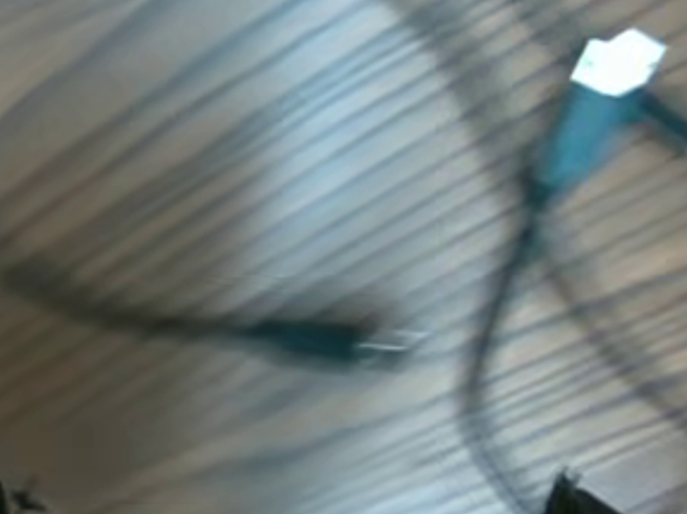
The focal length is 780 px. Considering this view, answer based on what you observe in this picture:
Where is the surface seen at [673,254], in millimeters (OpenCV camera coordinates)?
(96, -1, 235)

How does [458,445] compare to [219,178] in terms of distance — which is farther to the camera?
[458,445]

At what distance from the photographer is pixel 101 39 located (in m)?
0.202

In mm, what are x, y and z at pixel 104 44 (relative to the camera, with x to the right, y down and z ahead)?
(-64, -57, 202)

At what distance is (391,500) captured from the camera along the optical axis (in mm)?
232

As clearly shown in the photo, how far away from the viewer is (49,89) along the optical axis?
202 mm

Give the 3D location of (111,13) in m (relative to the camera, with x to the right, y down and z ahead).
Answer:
(-0.062, -0.065, 0.202)

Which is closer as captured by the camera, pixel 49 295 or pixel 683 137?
pixel 49 295

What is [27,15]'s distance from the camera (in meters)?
0.198

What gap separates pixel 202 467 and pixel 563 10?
164mm

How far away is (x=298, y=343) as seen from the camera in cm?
22.1

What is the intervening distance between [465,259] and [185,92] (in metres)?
0.091

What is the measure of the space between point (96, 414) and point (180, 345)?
0.031 m

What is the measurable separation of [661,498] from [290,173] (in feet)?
0.494

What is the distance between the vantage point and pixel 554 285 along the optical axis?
230 millimetres

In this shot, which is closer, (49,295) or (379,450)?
(49,295)

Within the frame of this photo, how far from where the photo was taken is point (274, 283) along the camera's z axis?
0.218m

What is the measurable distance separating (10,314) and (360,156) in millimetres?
106

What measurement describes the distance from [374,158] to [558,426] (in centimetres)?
9.7

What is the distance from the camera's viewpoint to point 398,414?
0.750 feet

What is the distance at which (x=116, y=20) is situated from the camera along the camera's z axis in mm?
202
